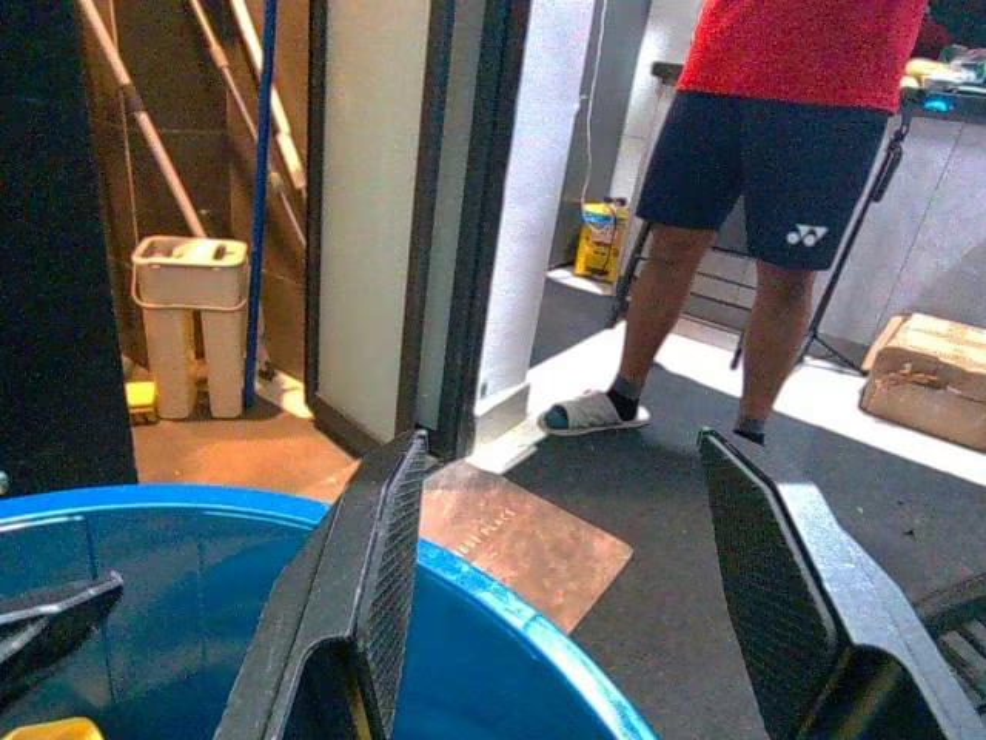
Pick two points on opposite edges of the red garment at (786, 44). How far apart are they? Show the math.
Real size ≈ 32.1 cm
Endpoints: (695, 36), (909, 56)
Apparent size = √((909 - 695)² + (56 - 36)²) = 215 px
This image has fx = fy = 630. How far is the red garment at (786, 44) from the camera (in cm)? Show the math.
Distance from the camera = focal length × real size / apparent size = 630 × 32.1 / 215 = 94.1 cm
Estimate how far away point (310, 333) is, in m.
1.173
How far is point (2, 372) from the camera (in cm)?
30.4
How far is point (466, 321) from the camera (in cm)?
106.1
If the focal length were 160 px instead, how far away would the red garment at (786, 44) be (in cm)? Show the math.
Distance from the camera = focal length × real size / apparent size = 160 × 32.1 / 215 = 23.9 cm
